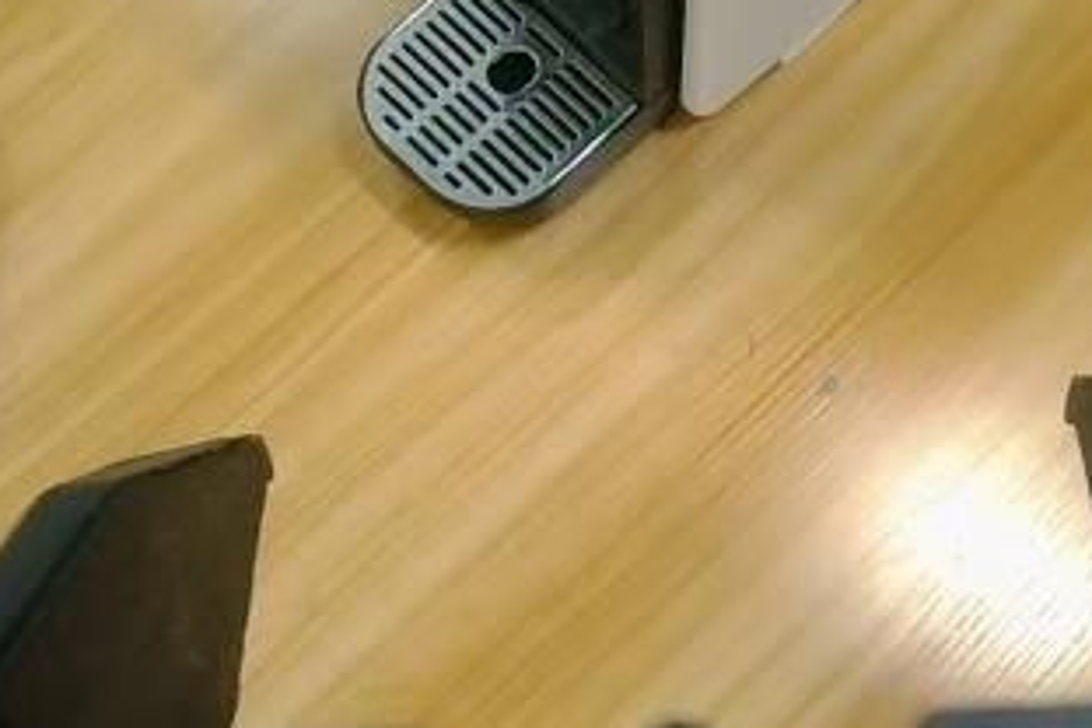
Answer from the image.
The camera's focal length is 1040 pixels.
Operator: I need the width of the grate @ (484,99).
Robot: approximately 83 mm
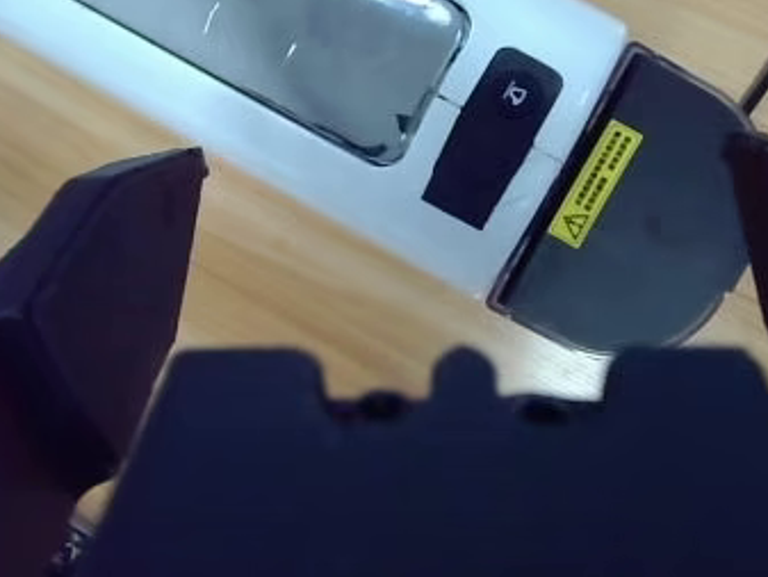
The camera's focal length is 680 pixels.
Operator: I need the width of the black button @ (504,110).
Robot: approximately 21 mm
